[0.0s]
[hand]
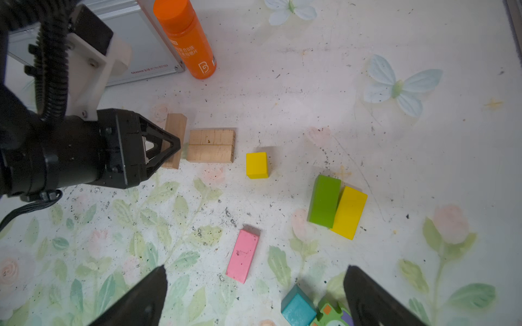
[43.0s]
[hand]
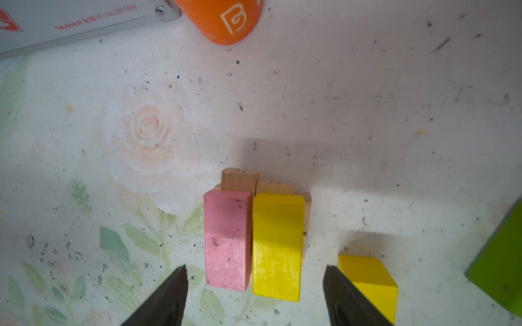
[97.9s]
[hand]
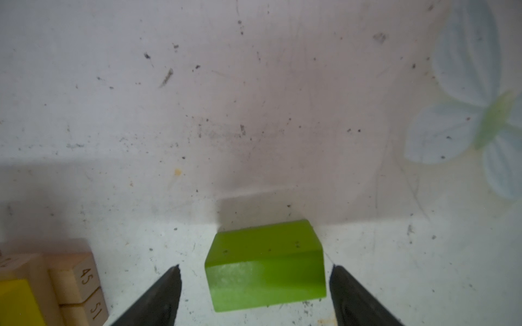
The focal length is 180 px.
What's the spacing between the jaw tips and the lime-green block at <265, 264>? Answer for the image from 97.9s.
10 mm
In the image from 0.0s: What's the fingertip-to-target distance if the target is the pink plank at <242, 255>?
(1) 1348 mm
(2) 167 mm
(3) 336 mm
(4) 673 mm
(2) 167 mm
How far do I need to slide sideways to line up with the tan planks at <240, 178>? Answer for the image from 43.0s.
left 9 mm
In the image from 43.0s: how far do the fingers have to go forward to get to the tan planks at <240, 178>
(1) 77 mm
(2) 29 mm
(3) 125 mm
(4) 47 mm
(4) 47 mm
